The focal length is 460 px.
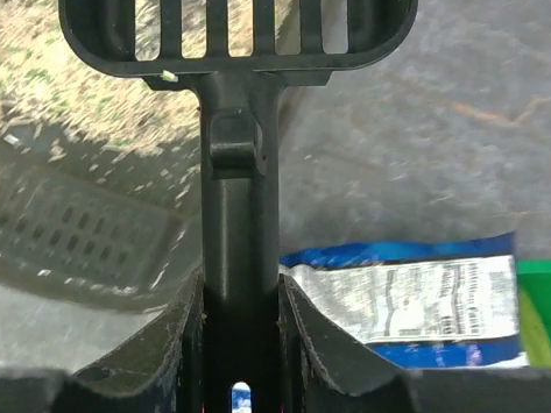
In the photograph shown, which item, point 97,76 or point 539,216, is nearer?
point 97,76

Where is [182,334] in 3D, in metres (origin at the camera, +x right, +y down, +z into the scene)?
(-0.020, 0.027, 0.094)

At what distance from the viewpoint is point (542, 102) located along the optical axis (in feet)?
1.614

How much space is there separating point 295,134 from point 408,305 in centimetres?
16.6

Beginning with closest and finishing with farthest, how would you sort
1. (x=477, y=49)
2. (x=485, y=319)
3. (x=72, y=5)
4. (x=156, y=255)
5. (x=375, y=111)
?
(x=72, y=5) < (x=156, y=255) < (x=485, y=319) < (x=375, y=111) < (x=477, y=49)

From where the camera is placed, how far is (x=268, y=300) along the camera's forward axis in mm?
126

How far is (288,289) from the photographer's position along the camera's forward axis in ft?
0.430

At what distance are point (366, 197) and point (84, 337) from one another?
0.867ft

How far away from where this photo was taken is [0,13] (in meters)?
0.311

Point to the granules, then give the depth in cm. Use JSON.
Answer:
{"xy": [6, 55], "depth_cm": 31.2}

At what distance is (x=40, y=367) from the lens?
318 mm

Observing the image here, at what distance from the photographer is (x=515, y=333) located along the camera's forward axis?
1.162 ft

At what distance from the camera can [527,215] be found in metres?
0.484

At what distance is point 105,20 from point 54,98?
0.681ft

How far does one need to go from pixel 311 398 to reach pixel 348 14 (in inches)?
4.73

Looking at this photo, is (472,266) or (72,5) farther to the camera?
(472,266)

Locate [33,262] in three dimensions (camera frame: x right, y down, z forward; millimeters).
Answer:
(-140, 32, 254)

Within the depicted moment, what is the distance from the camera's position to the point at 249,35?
37.0 centimetres
